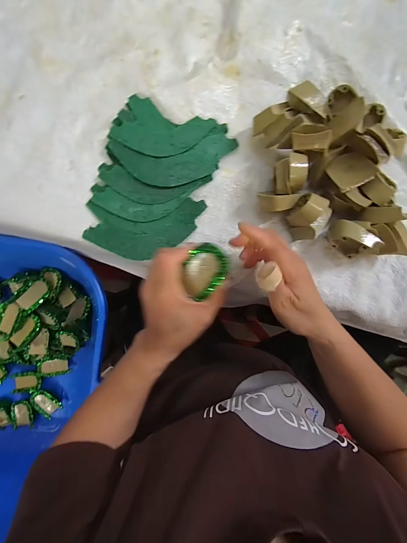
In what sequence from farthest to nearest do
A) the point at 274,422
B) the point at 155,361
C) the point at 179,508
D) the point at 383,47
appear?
the point at 383,47
the point at 155,361
the point at 274,422
the point at 179,508

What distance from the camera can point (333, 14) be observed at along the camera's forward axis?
1.213ft

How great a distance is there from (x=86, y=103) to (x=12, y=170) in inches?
5.13

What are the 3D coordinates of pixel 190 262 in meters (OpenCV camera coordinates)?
(-0.013, -0.010, 0.254)

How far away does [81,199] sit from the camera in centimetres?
32.1

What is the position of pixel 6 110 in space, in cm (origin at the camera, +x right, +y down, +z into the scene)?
(-25.6, -20.9, 32.3)

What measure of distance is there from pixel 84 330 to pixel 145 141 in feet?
1.224

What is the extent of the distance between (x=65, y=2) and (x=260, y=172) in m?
0.359

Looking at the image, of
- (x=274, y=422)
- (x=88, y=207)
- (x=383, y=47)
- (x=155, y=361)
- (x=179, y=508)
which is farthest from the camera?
(x=383, y=47)

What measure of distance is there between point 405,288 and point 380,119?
0.222 m

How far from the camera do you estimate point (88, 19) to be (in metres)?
0.349

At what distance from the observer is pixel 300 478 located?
19.4 centimetres

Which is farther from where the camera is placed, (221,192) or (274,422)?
(221,192)

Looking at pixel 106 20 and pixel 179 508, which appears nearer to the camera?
pixel 179 508

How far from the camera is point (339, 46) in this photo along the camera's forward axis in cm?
36.8

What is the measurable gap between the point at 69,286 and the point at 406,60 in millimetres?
663

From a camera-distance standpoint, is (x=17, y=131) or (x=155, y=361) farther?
(x=17, y=131)

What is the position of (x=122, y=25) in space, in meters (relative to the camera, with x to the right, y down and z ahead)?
(-0.113, -0.344, 0.348)

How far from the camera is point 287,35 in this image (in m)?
0.343

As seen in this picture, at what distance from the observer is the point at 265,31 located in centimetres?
34.0

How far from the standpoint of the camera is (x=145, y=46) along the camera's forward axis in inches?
13.58

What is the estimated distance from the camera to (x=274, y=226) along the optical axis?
1.123 ft

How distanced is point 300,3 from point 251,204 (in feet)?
0.939
